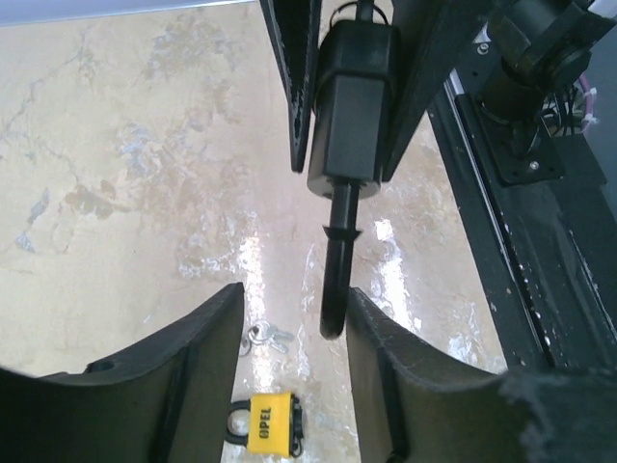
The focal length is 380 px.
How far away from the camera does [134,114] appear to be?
0.443 metres

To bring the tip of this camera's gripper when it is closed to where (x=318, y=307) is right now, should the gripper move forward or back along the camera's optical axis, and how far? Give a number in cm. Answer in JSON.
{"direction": "forward", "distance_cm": 20.8}

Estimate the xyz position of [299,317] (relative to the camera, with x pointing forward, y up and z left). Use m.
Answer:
(0.352, -0.078, 0.014)

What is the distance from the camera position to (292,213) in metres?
0.393

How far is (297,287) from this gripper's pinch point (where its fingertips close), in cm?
21.7

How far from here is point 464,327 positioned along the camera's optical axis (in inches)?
13.74

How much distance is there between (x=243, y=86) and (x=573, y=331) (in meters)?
0.439

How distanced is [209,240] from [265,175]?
0.306ft

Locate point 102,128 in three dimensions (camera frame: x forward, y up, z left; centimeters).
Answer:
(43.5, 12.4, 24.8)

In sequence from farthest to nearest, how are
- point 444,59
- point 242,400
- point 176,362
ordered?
point 242,400
point 444,59
point 176,362

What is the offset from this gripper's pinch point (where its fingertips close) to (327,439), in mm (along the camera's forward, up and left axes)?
(166, -148, -19)

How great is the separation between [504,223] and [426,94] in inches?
12.14

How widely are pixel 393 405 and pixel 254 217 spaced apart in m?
0.336

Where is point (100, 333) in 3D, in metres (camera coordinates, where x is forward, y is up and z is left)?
(0.347, -0.092, 0.199)

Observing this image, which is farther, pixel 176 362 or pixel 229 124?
pixel 229 124

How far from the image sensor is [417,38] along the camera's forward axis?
0.377 ft

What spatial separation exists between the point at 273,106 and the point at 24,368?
1.193 feet

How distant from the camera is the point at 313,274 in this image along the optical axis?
1.210 feet

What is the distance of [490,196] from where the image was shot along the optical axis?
0.401 meters

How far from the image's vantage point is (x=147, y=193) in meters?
0.403

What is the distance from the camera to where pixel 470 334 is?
0.347 meters

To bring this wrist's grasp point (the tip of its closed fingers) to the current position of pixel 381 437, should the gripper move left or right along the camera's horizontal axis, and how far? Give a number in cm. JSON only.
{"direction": "right", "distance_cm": 2.2}

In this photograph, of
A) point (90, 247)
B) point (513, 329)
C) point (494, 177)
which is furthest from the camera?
point (494, 177)

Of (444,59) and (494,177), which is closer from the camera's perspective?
(444,59)

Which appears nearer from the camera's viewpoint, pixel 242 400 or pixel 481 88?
pixel 242 400

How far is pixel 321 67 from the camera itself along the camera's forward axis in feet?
0.391

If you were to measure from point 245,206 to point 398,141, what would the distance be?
0.280 metres
